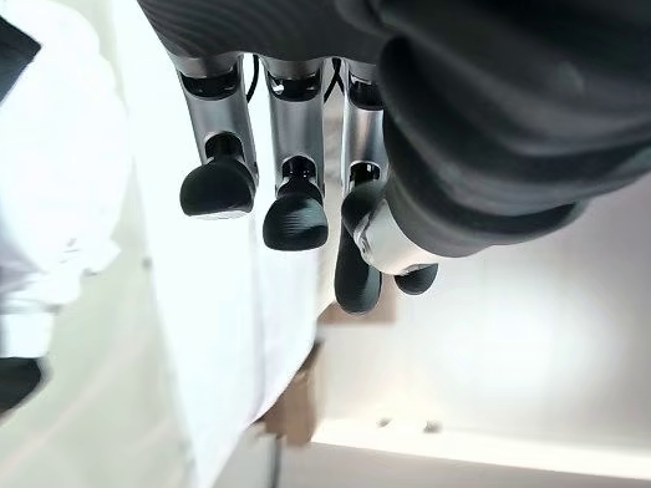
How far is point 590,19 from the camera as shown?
0.04 meters

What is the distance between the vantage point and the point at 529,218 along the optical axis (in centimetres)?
6.0

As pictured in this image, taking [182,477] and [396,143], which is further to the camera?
[182,477]

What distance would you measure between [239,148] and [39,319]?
0.42 metres

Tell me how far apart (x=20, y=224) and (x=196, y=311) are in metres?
0.38

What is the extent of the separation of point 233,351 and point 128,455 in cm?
34.5

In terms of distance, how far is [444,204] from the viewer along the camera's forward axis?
62 millimetres

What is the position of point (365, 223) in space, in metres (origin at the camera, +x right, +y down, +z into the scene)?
(0.011, -0.005, 0.100)

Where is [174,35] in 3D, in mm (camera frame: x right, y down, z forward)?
(-34, -47, 89)

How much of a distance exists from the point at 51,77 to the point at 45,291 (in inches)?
8.97

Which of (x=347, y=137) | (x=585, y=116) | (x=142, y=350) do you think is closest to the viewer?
(x=585, y=116)

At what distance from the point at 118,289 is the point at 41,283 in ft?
0.43

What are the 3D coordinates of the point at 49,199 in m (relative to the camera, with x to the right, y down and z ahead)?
(-0.289, -0.046, 0.408)

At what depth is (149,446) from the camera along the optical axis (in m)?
0.62

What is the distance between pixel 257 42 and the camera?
0.276 feet

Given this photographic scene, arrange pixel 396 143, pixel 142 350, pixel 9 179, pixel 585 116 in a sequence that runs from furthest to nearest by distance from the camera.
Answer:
pixel 142 350 > pixel 9 179 > pixel 396 143 > pixel 585 116

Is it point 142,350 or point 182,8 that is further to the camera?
point 142,350

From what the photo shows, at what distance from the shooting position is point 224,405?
0.87 m

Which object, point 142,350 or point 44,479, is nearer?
point 44,479

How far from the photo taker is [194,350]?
2.415 feet

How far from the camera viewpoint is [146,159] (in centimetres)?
57.9

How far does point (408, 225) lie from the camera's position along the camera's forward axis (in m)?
0.08

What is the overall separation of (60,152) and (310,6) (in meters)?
0.46
